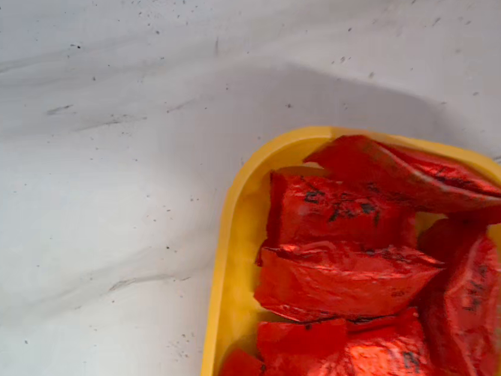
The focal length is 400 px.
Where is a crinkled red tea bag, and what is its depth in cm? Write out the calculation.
Position in the image: (322, 280)
Endpoints: (260, 281), (429, 281)
Span in the image = 429 − 260 = 169 px
Real span ≈ 9.0 cm
Distance from the camera = focal length × real span / span in the image = 400 × 9.0 / 169 = 21.3 cm
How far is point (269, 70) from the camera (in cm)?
26.1
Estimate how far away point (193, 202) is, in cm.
25.5
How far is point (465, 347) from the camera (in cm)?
21.1
